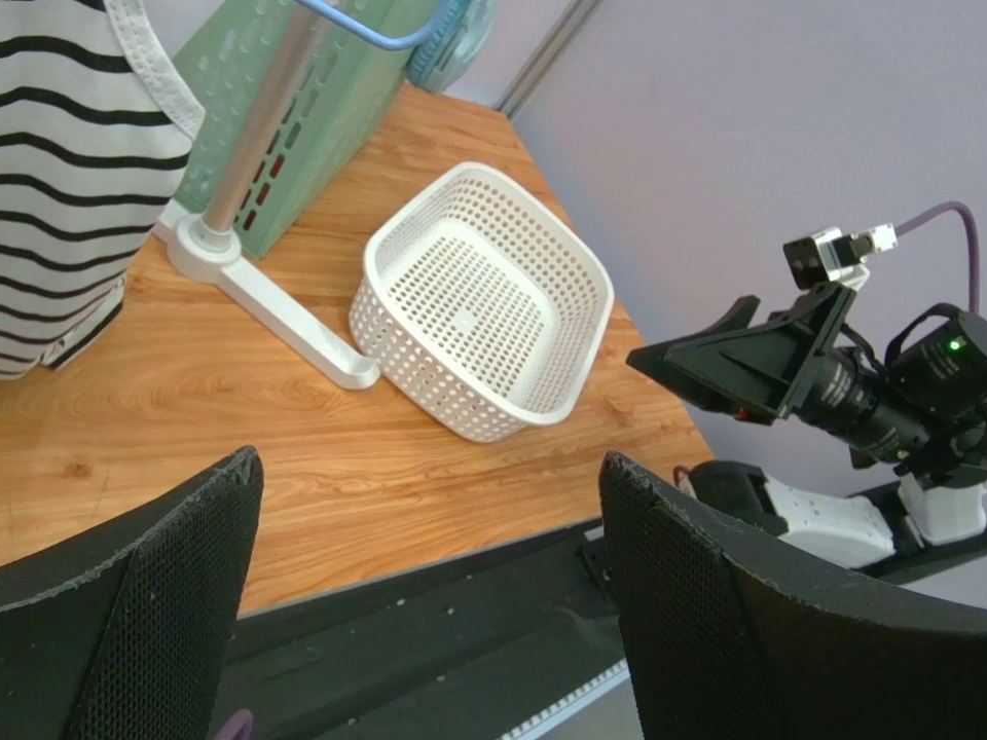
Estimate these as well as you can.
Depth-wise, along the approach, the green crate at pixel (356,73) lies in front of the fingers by 39.9 centimeters.
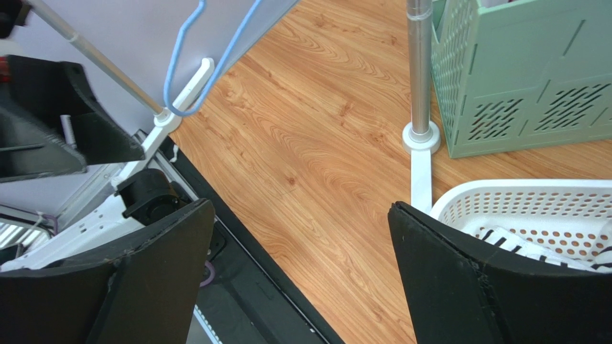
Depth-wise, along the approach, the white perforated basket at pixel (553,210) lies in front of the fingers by 12.5 centimeters.
